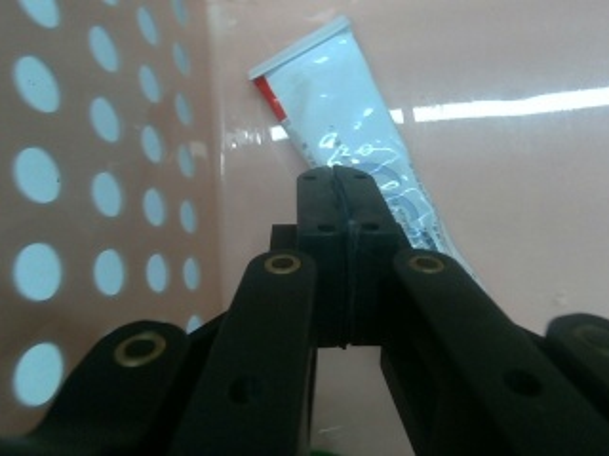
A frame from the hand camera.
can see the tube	True
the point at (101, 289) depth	3.1 inches
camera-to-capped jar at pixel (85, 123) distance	Capped jar not visible
